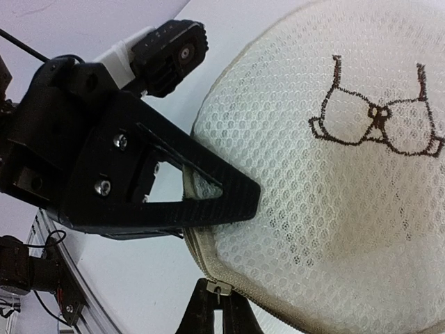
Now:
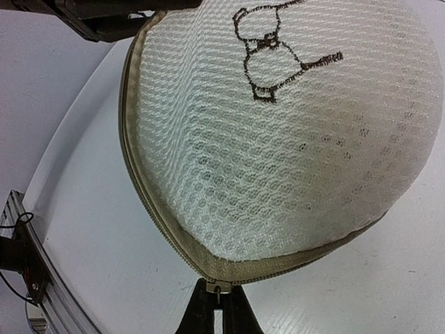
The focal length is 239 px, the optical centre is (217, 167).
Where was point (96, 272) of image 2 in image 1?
[139, 298]
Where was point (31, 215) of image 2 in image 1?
[63, 233]
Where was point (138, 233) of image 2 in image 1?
[186, 259]
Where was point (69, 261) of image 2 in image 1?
[107, 284]
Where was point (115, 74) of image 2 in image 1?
hidden
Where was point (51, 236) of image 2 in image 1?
[86, 256]
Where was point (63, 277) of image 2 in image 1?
[100, 300]
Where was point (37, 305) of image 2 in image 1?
[71, 326]
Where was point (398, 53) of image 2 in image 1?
out of view
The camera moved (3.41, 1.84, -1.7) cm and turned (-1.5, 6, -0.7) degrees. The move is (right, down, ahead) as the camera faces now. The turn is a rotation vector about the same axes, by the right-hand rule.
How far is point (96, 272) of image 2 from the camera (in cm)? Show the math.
In image 1: (139, 298)
Lens distortion: too large to triangulate
Depth by eye ~ 28.2 cm
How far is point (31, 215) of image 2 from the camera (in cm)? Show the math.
In image 1: (63, 233)
Lens distortion: too large to triangulate
Depth by eye ~ 40.2 cm
